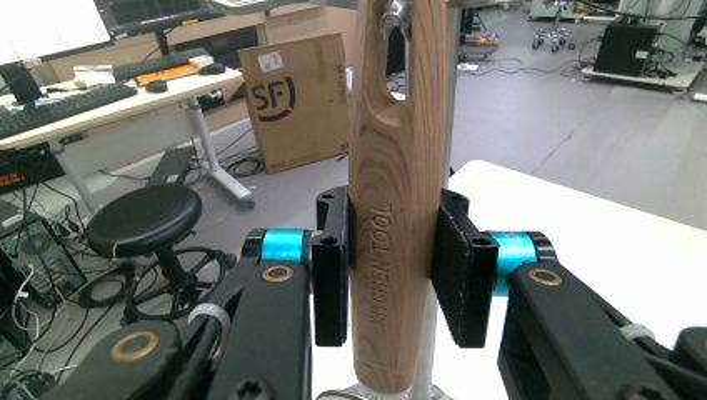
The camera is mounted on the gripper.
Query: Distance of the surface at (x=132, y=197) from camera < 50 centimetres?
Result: no
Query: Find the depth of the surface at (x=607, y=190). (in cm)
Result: Looking through the camera, the surface at (x=607, y=190) is about 172 centimetres away.
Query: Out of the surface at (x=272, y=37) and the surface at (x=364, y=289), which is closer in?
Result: Between the surface at (x=364, y=289) and the surface at (x=272, y=37), the nearer to the camera turns out to be the surface at (x=364, y=289).
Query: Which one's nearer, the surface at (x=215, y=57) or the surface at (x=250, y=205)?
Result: In the comparison between the surface at (x=215, y=57) and the surface at (x=250, y=205), the closer to the camera is the surface at (x=250, y=205).
